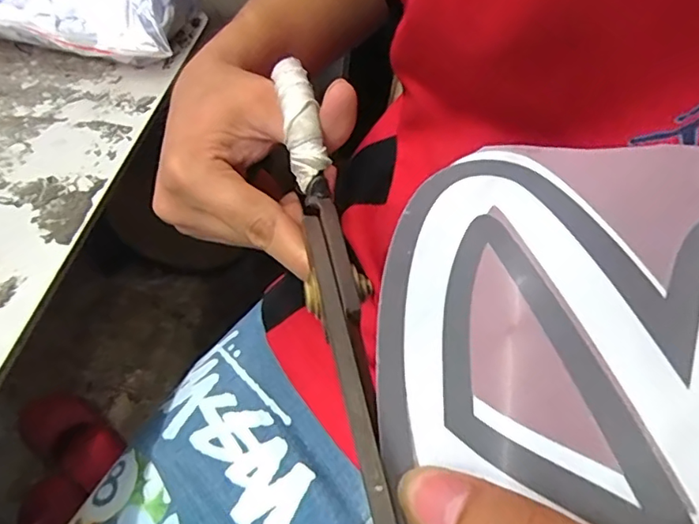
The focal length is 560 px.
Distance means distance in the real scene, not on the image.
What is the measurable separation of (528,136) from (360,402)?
179mm

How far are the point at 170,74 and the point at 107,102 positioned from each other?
0.056m

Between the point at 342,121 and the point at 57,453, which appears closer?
the point at 342,121

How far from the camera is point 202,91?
25.5cm

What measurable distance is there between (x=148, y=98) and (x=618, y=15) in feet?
1.020

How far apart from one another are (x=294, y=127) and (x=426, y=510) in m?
0.139

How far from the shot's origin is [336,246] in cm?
18.5

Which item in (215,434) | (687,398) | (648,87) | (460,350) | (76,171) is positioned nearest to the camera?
(687,398)

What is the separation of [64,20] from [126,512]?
348 mm

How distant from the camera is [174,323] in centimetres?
116.0

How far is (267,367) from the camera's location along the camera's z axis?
390 millimetres

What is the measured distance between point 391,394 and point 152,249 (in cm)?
110.5

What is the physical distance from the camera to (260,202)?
23.2 centimetres

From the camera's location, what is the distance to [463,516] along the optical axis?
0.127 m

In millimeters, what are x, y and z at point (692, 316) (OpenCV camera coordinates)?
(80, 12, 143)

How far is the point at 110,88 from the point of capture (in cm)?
39.2

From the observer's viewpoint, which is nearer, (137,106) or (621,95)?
(621,95)

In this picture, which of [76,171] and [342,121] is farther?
[76,171]

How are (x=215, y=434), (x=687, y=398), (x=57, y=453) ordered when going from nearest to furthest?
(x=687, y=398)
(x=215, y=434)
(x=57, y=453)

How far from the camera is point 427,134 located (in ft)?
1.110

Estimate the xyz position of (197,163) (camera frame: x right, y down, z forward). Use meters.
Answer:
(-0.067, -0.043, 0.233)

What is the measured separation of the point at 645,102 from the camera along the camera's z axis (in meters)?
0.218

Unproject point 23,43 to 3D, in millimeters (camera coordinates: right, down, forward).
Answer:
(-261, -174, 404)
